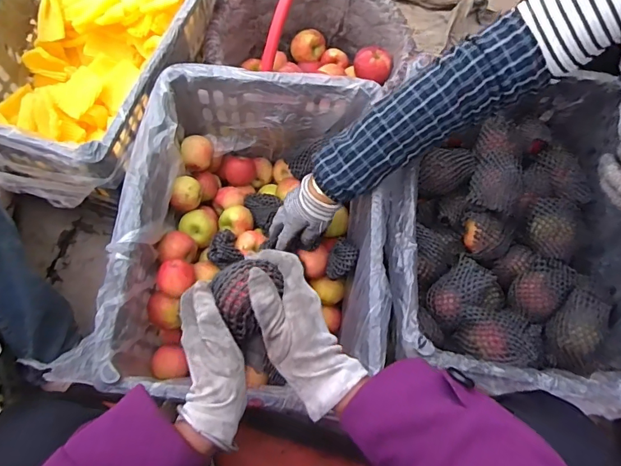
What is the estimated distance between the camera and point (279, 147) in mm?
860

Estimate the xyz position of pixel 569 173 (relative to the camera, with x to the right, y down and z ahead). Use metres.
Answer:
(0.427, -0.098, 0.768)

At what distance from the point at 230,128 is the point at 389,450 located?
62.5 centimetres

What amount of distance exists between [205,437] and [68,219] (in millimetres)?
734

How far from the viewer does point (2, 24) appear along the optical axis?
2.471 ft

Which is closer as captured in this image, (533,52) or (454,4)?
(533,52)

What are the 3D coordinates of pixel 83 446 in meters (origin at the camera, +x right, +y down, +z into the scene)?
(-0.189, 0.178, 0.354)

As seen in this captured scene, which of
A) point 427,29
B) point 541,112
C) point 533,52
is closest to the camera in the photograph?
point 533,52

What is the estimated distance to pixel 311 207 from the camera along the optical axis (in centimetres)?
64.1

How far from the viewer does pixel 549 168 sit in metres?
0.773

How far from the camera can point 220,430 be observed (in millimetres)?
362

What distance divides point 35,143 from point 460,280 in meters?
0.655

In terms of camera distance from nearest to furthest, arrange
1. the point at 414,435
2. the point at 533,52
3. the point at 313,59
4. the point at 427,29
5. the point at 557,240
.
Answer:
1. the point at 414,435
2. the point at 533,52
3. the point at 557,240
4. the point at 313,59
5. the point at 427,29

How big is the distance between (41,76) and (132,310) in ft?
1.904

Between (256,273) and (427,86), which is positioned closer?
(256,273)

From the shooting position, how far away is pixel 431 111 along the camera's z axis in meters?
0.556

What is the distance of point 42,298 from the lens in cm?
65.8

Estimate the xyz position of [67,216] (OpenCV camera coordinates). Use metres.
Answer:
(-0.529, -0.036, 0.919)

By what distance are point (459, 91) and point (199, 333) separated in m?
0.415

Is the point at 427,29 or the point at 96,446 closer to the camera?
the point at 96,446

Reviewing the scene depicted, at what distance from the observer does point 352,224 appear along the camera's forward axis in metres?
0.726

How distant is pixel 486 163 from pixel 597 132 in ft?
0.677

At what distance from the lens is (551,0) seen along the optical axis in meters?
0.534
